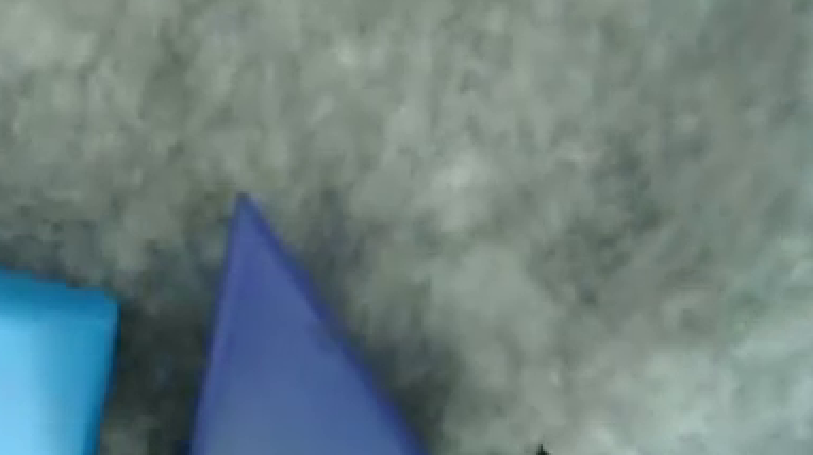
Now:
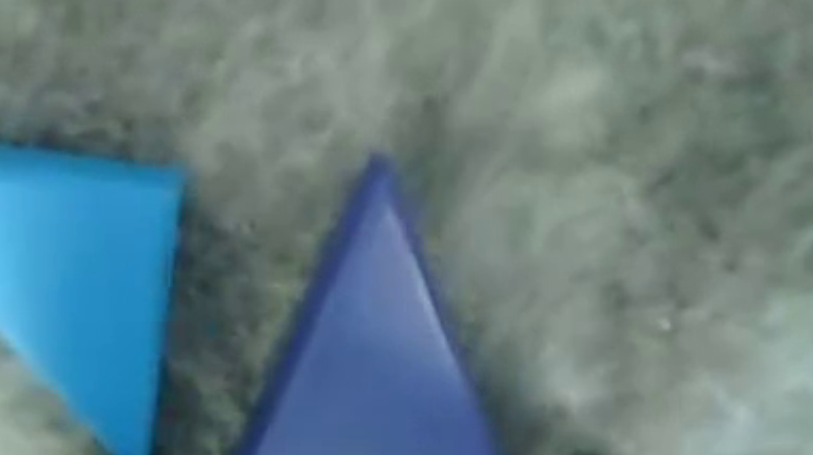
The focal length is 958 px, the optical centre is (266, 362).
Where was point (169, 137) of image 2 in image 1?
[96, 238]
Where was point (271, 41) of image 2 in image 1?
[184, 148]
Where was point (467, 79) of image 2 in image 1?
[364, 174]
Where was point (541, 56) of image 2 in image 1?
[429, 151]
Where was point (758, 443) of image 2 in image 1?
out of view
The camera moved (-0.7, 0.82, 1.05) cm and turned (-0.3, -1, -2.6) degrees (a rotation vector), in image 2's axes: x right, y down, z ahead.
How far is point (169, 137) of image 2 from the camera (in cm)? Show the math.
Same point in image 1: (96, 238)
Lens distortion: small
Corrected for the turn = (96, 238) rotated by (0.3, 1, 2.6) degrees = (119, 226)
Parallax in y = 226 - 137 = 89 px
Pixels from centre = 226 - 362 = -136 px
Depth = (focal length × move down - pixels from centre × move ahead) / parallax = (958 × 0.82 - (-136) × 1.05) / 89 = (785.56 - (-142.8)) / 89 = 928.36 / 89 = 10.4 cm
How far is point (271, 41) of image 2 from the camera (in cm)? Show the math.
Same point in image 1: (184, 148)
Lens distortion: small
Corrected for the turn = (184, 148) rotated by (0.3, 1, 2.6) degrees = (211, 140)
Parallax in y = 140 - 41 = 99 px
Pixels from centre = 140 - 362 = -222 px
Depth = (focal length × move down - pixels from centre × move ahead) / parallax = (958 × 0.82 - (-222) × 1.05) / 99 = (785.56 - (-233.1)) / 99 = 1018.66 / 99 = 10.3 cm
